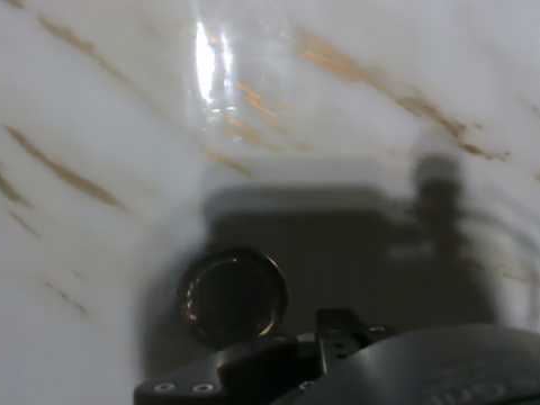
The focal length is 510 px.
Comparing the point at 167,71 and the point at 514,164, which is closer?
the point at 167,71

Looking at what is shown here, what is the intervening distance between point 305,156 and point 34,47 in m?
0.152

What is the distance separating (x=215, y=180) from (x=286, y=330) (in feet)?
0.309

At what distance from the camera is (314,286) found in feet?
0.942

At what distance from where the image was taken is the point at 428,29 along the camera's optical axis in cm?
27.4

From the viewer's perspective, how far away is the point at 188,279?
281 mm

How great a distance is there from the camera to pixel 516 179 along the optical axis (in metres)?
0.289

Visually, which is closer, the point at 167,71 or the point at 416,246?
the point at 167,71

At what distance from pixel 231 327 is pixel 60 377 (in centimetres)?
10.0

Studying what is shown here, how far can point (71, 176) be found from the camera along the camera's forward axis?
26.8 cm

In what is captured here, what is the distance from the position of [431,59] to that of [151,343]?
0.218 m

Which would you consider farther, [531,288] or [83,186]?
[531,288]

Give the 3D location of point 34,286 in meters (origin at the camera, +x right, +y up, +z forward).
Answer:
(-0.129, -0.046, 0.275)

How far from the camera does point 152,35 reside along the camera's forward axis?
0.861ft

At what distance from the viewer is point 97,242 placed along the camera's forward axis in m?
0.274

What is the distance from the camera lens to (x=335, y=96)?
0.901 feet

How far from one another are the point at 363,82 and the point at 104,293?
0.182 metres

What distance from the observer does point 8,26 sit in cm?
25.6

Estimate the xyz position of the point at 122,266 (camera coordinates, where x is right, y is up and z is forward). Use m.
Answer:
(-0.081, -0.035, 0.277)

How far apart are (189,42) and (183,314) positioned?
0.148 m

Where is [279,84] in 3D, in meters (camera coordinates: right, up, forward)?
(0.005, 0.063, 0.271)
